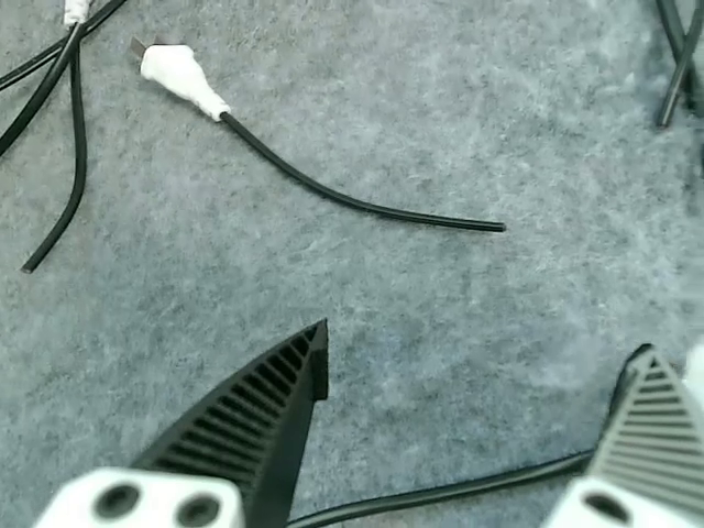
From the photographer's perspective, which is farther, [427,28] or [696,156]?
[427,28]

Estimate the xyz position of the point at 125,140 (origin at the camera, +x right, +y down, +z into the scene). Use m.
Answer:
(-0.104, -0.057, 0.228)

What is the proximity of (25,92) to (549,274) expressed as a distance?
0.852ft

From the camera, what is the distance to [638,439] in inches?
3.23

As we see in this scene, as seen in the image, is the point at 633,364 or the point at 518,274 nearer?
the point at 633,364

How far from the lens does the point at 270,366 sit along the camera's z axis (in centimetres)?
10.8

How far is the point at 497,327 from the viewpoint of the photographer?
17.6 cm

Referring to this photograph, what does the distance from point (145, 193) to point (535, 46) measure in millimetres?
171

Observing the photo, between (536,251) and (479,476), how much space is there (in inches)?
3.18

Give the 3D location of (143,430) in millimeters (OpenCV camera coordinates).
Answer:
(-86, 68, 205)

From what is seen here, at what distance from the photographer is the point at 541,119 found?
18.2cm

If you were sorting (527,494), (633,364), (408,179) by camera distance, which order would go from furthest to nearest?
(408,179), (527,494), (633,364)

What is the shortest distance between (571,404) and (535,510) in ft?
0.123

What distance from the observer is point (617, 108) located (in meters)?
0.176

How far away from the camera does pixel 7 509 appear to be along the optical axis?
21.6 cm

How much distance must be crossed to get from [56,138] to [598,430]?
0.262 meters

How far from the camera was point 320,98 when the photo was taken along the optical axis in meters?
0.207

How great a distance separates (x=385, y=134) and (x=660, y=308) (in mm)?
115

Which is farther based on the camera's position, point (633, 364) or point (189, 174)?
point (189, 174)

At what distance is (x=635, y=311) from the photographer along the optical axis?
0.166 meters

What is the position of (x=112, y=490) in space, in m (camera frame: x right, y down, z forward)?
(-0.035, 0.033, 0.073)

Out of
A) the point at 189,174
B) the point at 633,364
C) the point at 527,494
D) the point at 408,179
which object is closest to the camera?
the point at 633,364

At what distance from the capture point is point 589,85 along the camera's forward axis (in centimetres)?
18.0
